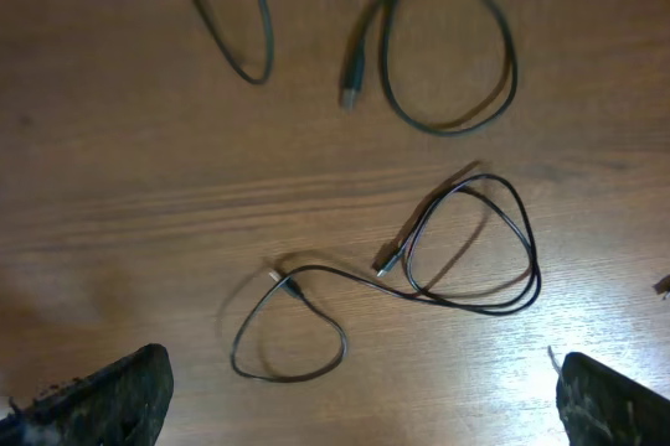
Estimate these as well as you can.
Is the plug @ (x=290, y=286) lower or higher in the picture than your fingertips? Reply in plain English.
In the picture, the plug @ (x=290, y=286) appears higher than the fingertips.
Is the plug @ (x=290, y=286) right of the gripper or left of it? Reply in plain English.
That's left.
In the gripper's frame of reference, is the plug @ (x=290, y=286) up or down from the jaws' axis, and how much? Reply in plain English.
It's 11.0 cm down.
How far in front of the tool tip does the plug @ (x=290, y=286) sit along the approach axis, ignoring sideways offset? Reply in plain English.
19.9 cm more.
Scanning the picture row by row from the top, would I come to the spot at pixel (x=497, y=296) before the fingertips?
Yes.
